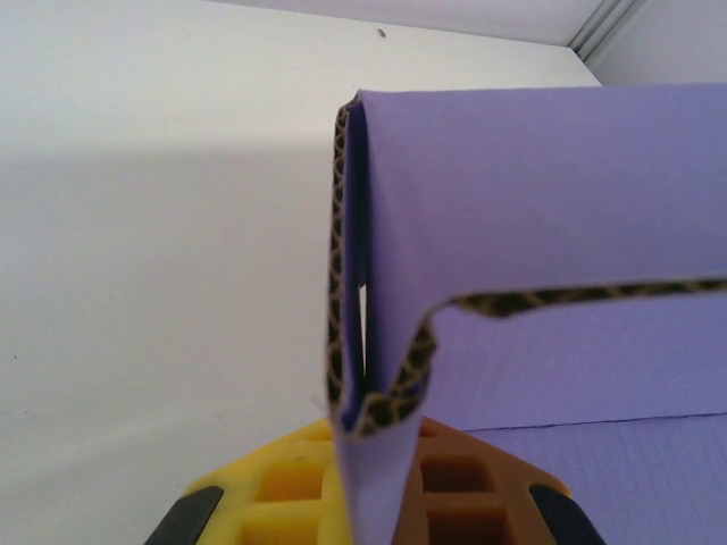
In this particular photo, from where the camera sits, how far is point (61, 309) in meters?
0.222

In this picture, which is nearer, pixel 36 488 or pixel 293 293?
pixel 36 488

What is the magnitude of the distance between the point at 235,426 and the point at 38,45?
28.7 cm

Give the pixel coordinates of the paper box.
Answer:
(545, 193)

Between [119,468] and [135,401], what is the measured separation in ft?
0.099

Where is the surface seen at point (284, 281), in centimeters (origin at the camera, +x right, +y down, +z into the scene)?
(-4.7, 0.5, 27.8)

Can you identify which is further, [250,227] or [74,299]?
[250,227]

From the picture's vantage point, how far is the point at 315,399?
247mm

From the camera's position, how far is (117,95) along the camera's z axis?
0.303 m

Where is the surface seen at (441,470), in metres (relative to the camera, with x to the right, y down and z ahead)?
(0.013, 0.032, 0.071)

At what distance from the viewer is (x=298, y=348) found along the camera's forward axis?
259mm

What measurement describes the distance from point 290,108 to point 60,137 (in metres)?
0.164

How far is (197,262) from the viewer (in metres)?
0.262

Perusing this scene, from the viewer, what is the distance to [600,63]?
67.2 cm

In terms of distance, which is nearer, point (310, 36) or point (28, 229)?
point (28, 229)

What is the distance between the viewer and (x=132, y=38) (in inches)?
13.19

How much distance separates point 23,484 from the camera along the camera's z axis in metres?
0.183

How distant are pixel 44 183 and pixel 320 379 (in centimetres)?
19.4
